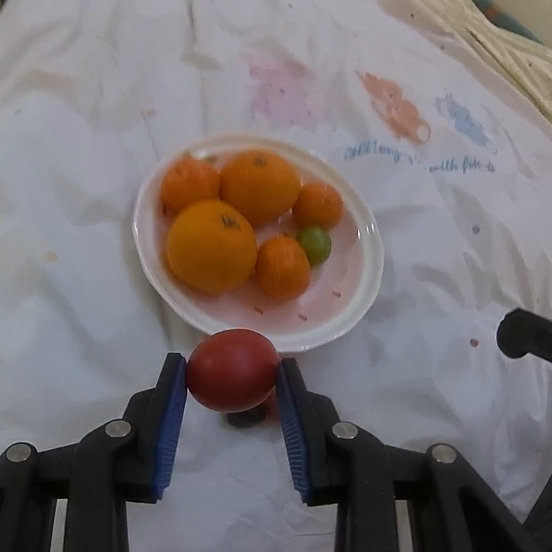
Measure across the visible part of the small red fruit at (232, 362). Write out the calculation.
Real span ≈ 3.3 cm
Endpoints: (225, 413), (238, 329)
Apparent span = sqrt((238 - 225)^2 + (413 - 329)^2) = 85 px
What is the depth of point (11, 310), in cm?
19.1
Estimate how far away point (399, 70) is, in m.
0.42
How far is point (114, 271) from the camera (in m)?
0.22
